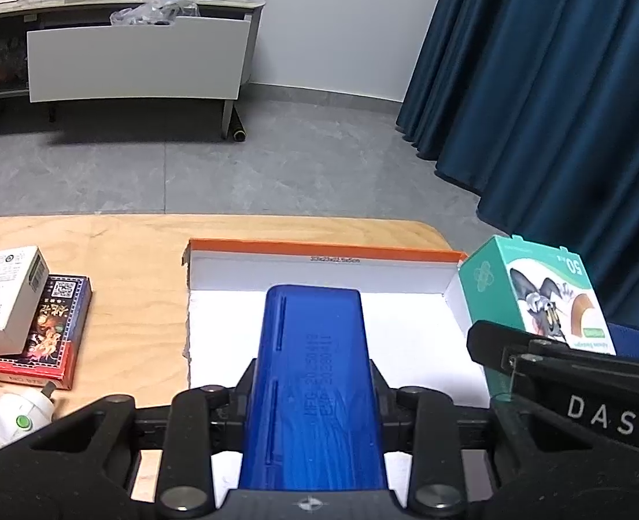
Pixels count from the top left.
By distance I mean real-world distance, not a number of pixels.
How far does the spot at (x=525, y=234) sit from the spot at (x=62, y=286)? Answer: 1.201 meters
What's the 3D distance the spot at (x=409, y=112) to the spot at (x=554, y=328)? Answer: Roughly 1.632 meters.
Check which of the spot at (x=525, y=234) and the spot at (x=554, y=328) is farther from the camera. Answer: I think the spot at (x=525, y=234).
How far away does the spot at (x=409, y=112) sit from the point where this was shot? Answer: I'd estimate 1.652 meters.
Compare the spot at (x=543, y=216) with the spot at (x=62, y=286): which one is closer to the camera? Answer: The spot at (x=62, y=286) is nearer the lens.
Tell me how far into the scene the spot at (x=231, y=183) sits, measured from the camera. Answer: I'd estimate 1.172 meters.
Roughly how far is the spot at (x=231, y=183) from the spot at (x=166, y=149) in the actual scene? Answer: Close to 0.264 meters.
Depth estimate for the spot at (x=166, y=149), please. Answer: It's 1.235 meters away.
